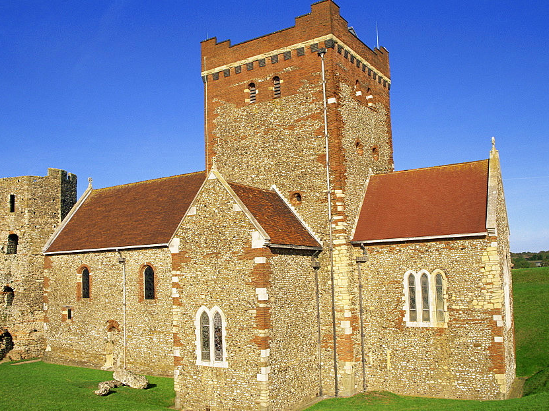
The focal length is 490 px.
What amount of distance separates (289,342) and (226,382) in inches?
102

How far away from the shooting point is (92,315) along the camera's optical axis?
84.0 ft

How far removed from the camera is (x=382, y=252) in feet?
63.5

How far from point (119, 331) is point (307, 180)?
12242 mm

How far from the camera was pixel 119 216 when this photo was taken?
2766 cm

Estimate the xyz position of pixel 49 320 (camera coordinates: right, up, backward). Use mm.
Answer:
(-12793, -6583, -27747)

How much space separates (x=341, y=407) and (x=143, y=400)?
773 cm

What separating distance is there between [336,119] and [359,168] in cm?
255

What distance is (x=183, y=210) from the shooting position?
2505 cm

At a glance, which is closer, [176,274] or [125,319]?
[176,274]

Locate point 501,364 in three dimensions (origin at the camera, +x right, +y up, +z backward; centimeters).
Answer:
(771, -540, -1683)

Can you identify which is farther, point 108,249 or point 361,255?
point 108,249

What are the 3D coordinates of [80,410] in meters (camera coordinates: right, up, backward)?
(-6.70, -7.06, -16.80)

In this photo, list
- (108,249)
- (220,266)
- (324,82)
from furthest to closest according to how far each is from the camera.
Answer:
1. (108,249)
2. (324,82)
3. (220,266)

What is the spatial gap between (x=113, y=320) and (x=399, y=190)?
1531cm

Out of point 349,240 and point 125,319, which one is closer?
point 349,240

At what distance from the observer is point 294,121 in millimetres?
21090

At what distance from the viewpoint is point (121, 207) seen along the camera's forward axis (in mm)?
28518

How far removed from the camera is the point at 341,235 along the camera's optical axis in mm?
19643

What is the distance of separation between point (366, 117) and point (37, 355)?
77.2 ft

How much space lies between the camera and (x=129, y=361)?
78.2ft

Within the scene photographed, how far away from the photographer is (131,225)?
26162mm

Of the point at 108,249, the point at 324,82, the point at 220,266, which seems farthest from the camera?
the point at 108,249
